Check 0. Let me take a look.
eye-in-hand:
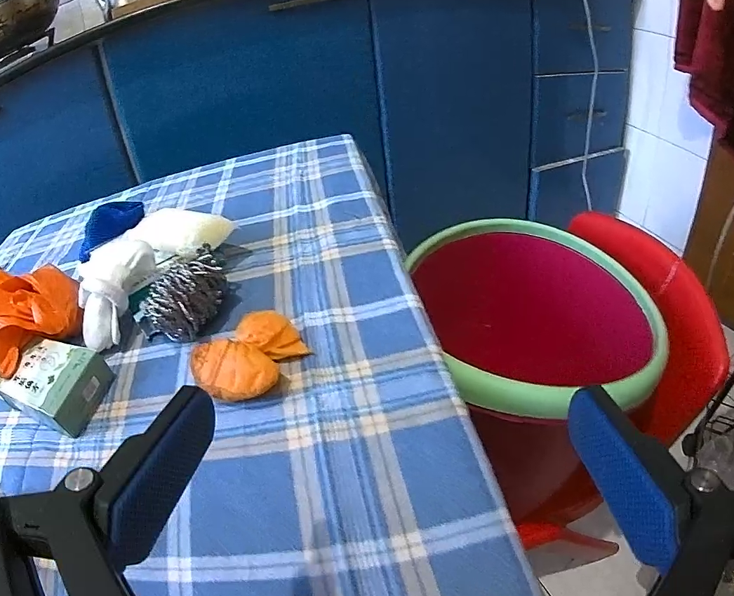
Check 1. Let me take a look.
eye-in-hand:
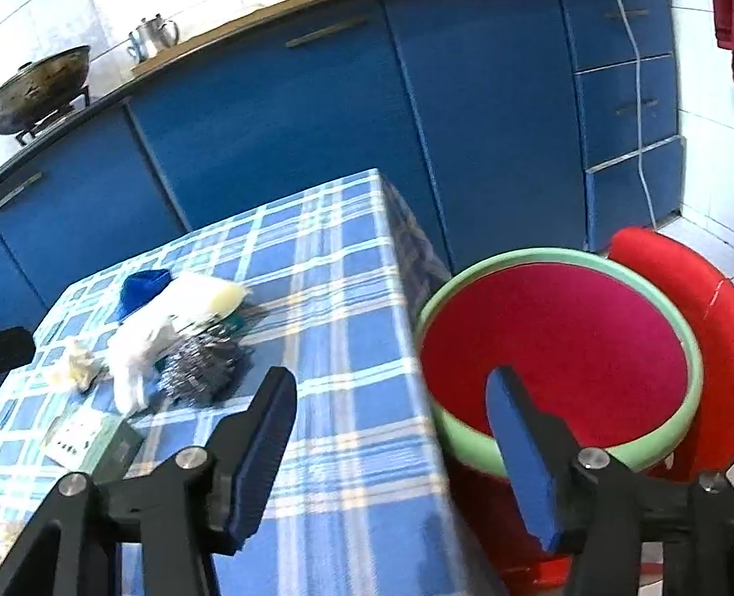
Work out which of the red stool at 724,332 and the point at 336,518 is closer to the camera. point at 336,518
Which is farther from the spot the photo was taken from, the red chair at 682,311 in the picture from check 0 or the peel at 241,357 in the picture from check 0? red chair
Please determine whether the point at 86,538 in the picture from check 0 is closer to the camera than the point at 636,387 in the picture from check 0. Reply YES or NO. YES.
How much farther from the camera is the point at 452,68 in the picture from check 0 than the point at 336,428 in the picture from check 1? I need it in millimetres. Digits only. 502
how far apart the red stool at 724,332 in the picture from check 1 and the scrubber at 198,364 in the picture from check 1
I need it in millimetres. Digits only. 422
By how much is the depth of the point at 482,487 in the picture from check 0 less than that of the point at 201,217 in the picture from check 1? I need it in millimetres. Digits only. 556
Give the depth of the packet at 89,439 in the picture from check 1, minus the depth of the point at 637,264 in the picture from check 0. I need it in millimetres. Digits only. -133
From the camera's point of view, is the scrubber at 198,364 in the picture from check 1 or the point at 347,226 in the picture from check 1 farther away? point at 347,226 in the picture from check 1
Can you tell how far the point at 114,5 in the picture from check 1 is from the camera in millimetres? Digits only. 822
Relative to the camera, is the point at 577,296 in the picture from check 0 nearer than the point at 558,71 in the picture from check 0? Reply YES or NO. YES.
